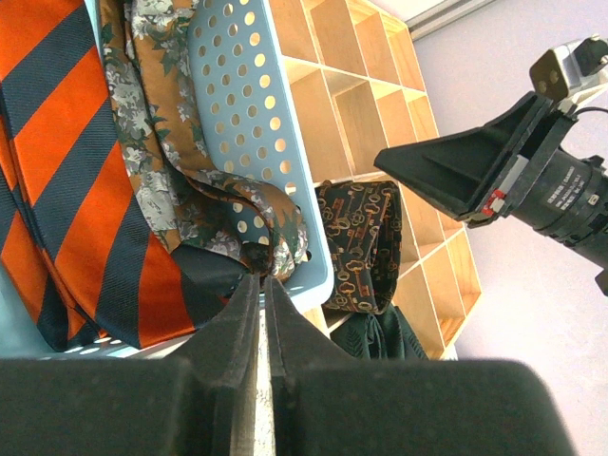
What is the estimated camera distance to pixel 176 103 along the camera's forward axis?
10.75 inches

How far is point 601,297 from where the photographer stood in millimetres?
609

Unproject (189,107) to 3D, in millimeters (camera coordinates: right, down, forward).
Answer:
(-81, -84, 282)

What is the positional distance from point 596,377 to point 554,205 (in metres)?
0.47

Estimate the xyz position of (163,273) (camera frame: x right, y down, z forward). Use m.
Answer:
(-0.081, 0.026, 0.227)

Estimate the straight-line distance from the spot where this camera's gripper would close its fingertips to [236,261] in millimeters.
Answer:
107

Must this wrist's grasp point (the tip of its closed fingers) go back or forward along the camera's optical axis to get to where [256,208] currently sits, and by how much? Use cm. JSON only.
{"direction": "forward", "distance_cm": 9.4}

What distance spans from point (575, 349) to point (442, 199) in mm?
471

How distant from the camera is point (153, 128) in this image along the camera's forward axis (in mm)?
265

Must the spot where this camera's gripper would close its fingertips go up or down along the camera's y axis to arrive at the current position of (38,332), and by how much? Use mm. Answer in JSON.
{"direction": "down", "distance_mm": 31}

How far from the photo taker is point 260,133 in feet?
0.91

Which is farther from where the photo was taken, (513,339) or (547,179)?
(513,339)

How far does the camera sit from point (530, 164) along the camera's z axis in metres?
0.30

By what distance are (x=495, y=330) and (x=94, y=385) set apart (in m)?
0.75

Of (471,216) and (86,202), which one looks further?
(471,216)

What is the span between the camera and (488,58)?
2.103 ft

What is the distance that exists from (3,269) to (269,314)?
15.5 centimetres

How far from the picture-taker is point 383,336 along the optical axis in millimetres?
364

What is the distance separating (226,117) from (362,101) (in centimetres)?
23.9

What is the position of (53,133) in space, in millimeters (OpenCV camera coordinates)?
(-132, -50, 204)

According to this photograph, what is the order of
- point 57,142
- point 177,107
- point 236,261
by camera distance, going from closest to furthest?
point 57,142 < point 236,261 < point 177,107

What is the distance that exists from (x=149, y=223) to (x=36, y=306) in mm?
79

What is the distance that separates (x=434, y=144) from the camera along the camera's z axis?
332 millimetres

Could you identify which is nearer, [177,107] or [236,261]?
[236,261]

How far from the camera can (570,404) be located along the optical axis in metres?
0.65

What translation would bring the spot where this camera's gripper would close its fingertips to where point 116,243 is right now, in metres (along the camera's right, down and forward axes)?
(-0.088, -0.012, 0.068)

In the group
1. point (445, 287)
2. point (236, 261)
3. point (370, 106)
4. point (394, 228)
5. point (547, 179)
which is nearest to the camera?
point (236, 261)
